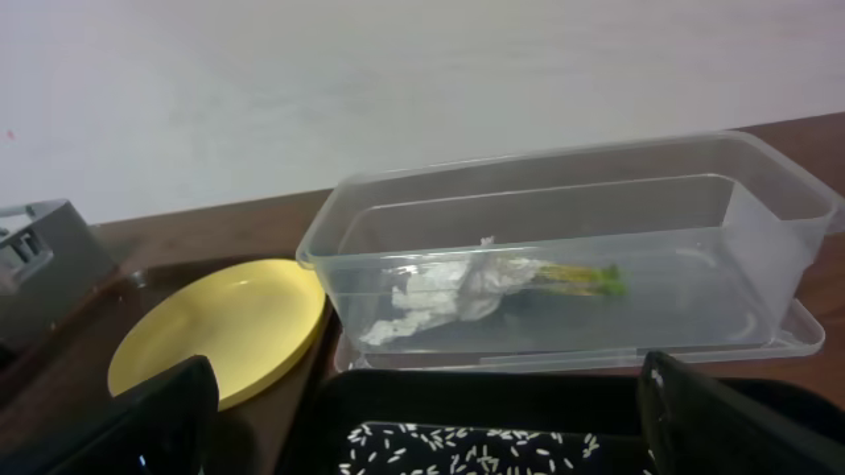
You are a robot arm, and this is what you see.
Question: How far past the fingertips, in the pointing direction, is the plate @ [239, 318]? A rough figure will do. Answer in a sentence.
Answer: The plate @ [239, 318] is 26 cm ahead.

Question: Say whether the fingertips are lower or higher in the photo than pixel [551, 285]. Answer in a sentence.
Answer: In the photo, the fingertips appear lower than pixel [551, 285].

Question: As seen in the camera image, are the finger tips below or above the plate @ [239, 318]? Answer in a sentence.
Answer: In the camera image, the finger tips are below the plate @ [239, 318].

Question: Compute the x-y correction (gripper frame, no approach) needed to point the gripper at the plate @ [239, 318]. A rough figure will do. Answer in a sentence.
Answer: Move the gripper 17 cm left and 17 cm down.

